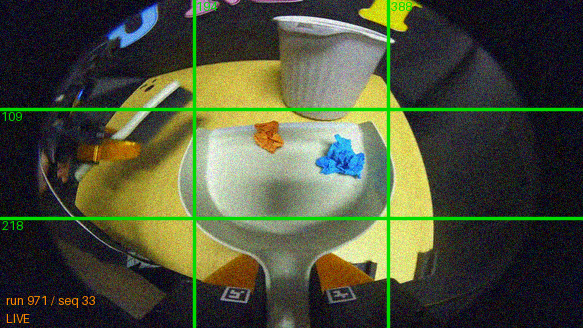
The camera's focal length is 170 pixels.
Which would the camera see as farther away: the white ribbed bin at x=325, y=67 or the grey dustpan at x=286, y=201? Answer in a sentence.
The white ribbed bin is further.
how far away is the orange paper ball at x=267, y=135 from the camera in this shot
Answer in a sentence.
The camera is 18.2 centimetres from the orange paper ball at x=267, y=135.
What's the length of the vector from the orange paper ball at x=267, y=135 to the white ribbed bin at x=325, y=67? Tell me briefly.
Somewhere around 15.6 centimetres.
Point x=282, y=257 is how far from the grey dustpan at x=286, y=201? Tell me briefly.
About 6.6 centimetres.
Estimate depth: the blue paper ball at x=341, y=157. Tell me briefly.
Looks like 17.2 centimetres.
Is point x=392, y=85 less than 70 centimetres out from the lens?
Yes.
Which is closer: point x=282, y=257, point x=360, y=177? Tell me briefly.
Point x=282, y=257, it seems.
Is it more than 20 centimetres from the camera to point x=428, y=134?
Yes.
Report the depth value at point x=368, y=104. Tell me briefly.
Roughly 36.9 centimetres from the viewpoint.
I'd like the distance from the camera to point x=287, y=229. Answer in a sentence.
It's about 14.5 centimetres away.
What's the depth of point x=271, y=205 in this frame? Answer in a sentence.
Point x=271, y=205 sits about 16.0 centimetres away.
